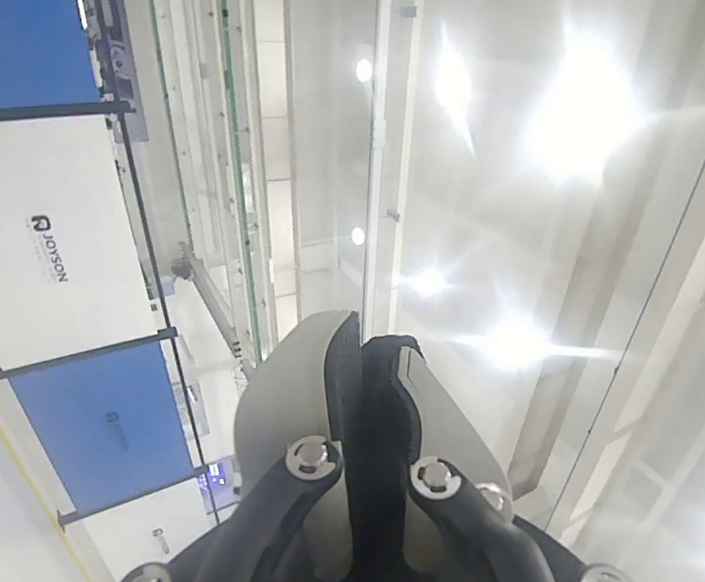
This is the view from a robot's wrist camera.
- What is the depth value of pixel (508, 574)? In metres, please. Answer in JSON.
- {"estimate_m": 0.07}
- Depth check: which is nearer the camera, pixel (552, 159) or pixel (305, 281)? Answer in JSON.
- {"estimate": "pixel (552, 159)"}
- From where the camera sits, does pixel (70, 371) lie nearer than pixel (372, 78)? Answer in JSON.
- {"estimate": true}
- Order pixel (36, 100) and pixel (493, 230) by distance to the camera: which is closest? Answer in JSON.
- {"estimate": "pixel (36, 100)"}
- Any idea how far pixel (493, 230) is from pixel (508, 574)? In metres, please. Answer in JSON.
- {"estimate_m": 5.41}
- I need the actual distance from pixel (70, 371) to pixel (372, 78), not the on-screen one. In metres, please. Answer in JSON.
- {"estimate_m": 3.90}
